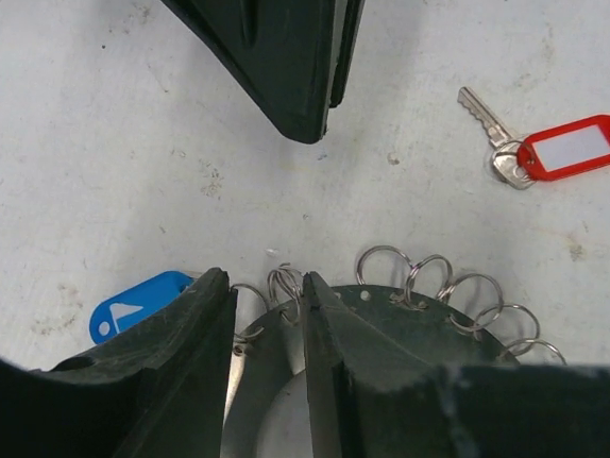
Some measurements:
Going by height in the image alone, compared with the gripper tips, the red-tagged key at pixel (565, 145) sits higher.
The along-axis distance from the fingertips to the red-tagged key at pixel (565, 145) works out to 0.068 m.
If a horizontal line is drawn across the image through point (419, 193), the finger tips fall below it.
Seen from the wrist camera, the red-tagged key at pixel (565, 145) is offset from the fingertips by 0.125 m to the right.
